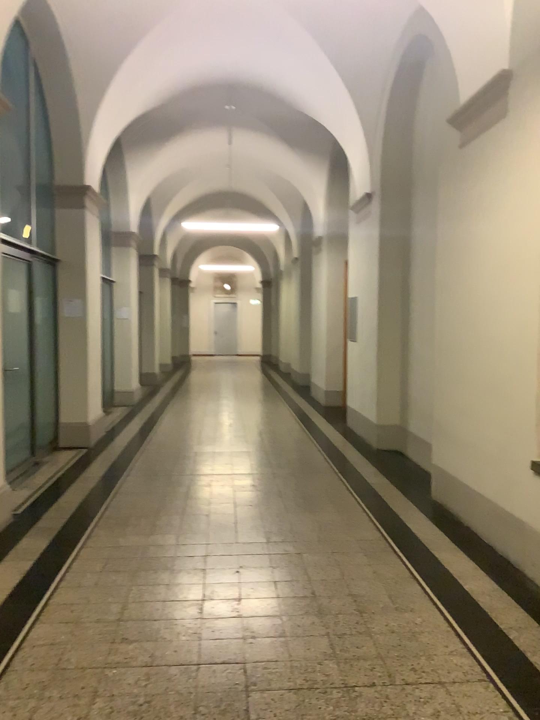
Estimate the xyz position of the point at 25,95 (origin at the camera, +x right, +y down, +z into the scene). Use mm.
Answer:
(-1821, -1918, 4473)

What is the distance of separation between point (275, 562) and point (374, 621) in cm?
86

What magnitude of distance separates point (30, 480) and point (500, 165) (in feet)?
13.3

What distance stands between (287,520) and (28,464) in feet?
7.29

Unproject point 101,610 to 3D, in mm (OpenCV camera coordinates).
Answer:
(-851, 1311, 3037)

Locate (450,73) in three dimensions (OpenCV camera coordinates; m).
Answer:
(1.42, -2.18, 4.68)

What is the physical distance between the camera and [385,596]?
321 centimetres

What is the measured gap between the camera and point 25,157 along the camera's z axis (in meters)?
4.65

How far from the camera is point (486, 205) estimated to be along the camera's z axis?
4.07 m

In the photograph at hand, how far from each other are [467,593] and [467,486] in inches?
50.9

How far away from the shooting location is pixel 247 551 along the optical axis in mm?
3834

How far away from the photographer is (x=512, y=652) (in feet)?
8.80

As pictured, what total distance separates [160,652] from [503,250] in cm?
302

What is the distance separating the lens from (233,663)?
8.44 feet

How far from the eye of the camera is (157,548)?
12.7ft

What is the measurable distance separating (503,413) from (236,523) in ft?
6.58

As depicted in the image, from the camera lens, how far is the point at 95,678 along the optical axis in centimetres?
247

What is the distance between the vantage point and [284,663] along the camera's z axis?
258cm
